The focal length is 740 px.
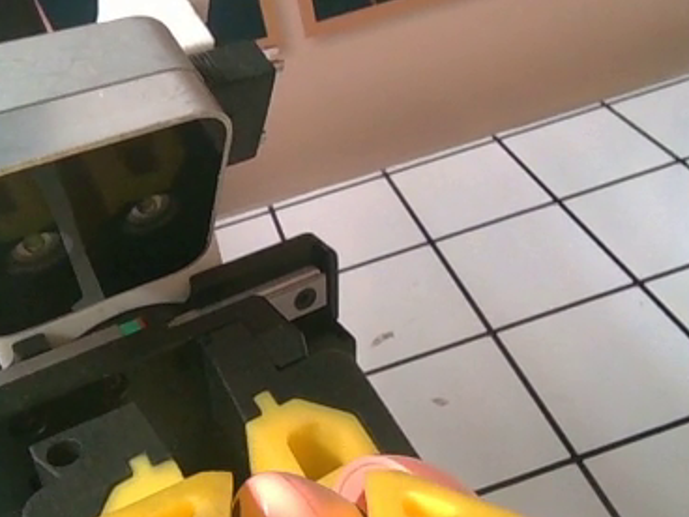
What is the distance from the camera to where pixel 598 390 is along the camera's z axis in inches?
16.88

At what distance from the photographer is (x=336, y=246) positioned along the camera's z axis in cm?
56.4

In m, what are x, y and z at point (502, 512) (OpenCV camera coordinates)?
(0.016, 0.026, 0.079)

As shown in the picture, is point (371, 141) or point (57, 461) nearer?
point (57, 461)

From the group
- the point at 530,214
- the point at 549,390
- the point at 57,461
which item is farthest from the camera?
the point at 530,214

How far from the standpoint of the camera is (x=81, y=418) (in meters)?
0.137

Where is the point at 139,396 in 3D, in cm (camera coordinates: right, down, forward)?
(-4.0, 2.7, 14.2)

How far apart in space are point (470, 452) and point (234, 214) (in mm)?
301

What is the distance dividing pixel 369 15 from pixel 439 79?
0.093 metres

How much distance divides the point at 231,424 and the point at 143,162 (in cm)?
5.8

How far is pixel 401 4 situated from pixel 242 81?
0.550 m

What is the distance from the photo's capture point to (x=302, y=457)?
133mm

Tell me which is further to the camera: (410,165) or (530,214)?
(410,165)

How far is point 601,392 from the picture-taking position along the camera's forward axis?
0.427 m

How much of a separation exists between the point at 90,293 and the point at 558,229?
451 millimetres

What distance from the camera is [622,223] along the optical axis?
0.531 m

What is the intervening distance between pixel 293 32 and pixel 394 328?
280 millimetres

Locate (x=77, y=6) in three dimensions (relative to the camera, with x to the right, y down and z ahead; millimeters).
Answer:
(-207, -196, 554)

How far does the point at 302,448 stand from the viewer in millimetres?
133

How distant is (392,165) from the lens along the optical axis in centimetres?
63.6

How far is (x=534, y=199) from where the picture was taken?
56.8cm

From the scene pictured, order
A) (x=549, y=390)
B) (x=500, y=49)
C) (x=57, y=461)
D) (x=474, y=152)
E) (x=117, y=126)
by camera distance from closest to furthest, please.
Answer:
(x=117, y=126), (x=57, y=461), (x=549, y=390), (x=474, y=152), (x=500, y=49)
